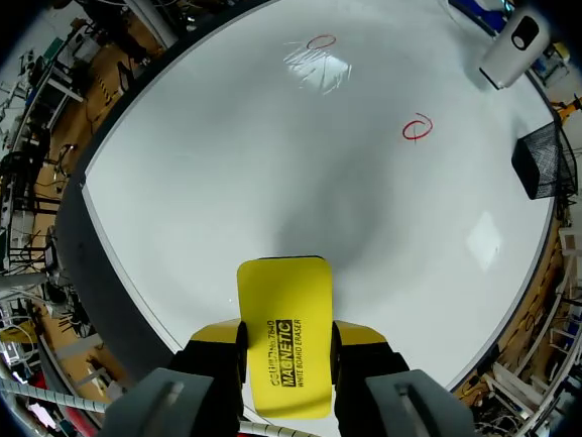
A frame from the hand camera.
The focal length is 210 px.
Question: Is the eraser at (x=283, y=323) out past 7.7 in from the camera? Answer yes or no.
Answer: no

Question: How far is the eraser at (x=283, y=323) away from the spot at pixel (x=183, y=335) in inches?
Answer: approx 6.3 in

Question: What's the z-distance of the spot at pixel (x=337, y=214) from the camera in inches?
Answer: Close to 6.9 in.

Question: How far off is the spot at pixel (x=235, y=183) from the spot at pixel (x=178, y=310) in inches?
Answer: Just about 5.6 in.

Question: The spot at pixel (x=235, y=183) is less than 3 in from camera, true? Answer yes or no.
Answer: no

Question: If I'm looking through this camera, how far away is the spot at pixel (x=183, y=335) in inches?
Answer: Approximately 7.0 in.

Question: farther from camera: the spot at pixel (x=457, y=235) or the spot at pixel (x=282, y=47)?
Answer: The spot at pixel (x=282, y=47), by depth.

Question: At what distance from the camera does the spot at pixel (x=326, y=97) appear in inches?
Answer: The spot at pixel (x=326, y=97) sits about 7.3 in away.

